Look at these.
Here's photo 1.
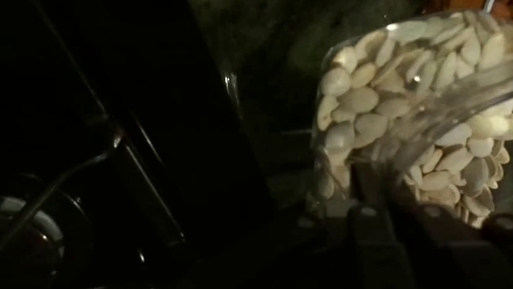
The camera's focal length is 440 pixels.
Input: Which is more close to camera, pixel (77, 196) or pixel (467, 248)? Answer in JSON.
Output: {"value": "pixel (467, 248)"}
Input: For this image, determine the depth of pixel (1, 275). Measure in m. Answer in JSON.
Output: {"value_m": 0.268}
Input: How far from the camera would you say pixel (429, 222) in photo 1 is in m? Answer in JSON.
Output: {"value_m": 0.119}
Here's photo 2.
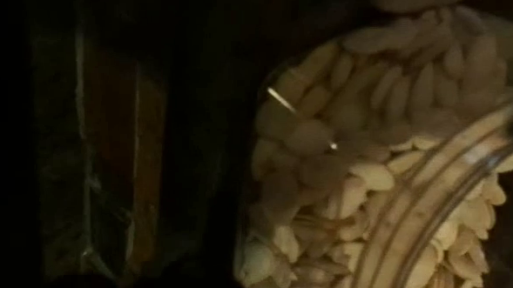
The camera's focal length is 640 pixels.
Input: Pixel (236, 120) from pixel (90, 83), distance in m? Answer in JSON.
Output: {"value_m": 0.191}
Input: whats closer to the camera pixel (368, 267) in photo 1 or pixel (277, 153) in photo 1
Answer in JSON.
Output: {"value": "pixel (368, 267) in photo 1"}
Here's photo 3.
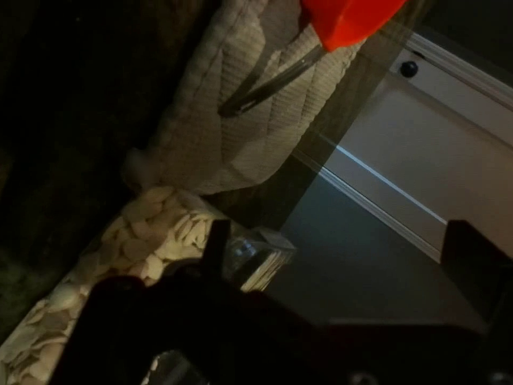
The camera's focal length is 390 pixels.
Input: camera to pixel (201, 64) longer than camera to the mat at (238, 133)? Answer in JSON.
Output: {"value": false}
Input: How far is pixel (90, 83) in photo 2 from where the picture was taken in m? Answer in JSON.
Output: {"value_m": 0.362}
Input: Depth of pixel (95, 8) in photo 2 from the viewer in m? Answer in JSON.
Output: {"value_m": 0.332}
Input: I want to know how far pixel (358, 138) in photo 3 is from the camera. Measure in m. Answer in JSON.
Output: {"value_m": 2.383}
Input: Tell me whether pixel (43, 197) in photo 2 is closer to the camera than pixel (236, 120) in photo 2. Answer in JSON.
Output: {"value": false}
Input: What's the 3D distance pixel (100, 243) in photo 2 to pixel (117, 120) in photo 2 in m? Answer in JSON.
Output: {"value_m": 0.113}
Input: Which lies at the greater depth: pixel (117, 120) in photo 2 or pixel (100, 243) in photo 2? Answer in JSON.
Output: {"value": "pixel (100, 243) in photo 2"}
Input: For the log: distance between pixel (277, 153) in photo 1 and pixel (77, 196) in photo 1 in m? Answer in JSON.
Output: {"value_m": 0.137}
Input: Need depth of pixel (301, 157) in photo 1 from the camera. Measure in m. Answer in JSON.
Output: {"value_m": 0.339}
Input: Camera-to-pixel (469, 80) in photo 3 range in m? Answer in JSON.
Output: {"value_m": 1.885}
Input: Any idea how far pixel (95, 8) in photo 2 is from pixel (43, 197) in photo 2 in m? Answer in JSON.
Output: {"value_m": 0.129}
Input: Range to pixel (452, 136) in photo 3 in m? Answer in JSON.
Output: {"value_m": 2.052}
